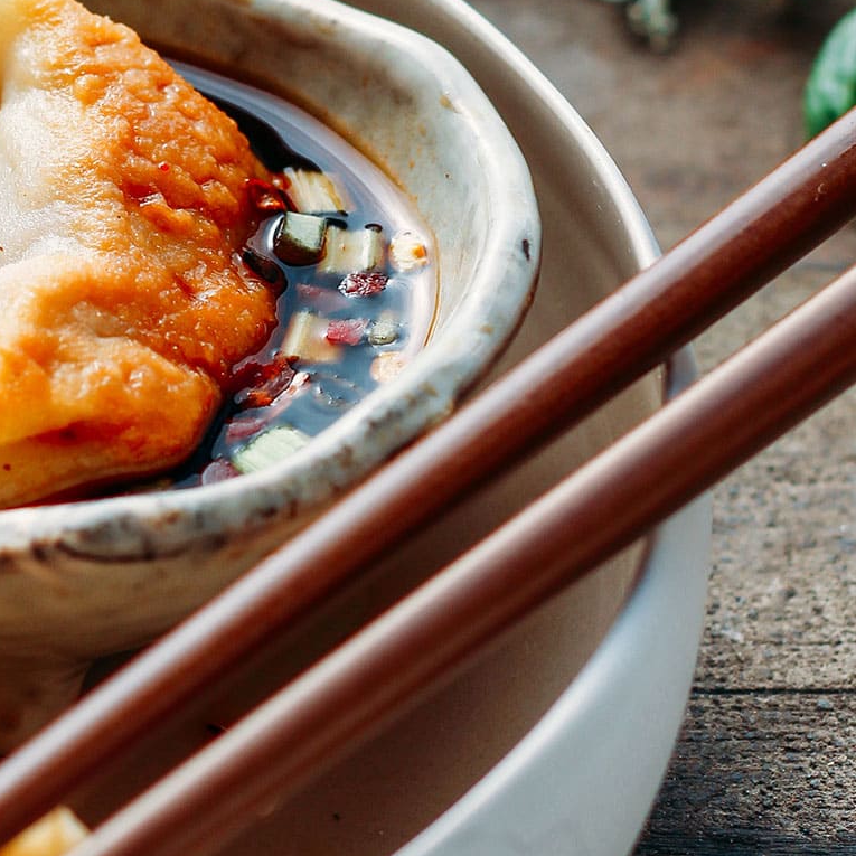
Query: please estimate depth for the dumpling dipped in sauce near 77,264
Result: 34.1 centimetres
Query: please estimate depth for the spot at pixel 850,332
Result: 30.2 centimetres
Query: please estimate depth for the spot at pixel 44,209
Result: 35.2 centimetres
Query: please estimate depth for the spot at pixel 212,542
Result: 31.8 centimetres
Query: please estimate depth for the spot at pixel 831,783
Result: 36.4 centimetres
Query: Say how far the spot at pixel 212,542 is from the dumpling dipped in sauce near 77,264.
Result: 3.9 centimetres
